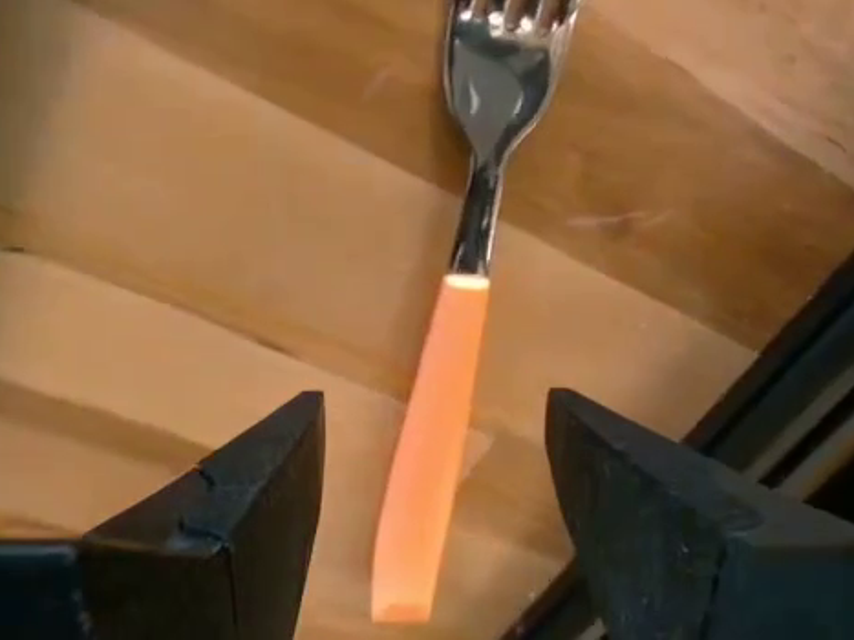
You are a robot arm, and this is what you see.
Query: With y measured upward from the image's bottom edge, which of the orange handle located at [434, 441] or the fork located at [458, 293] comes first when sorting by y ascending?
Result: the orange handle
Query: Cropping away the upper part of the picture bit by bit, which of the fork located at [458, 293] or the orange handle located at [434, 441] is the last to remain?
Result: the orange handle
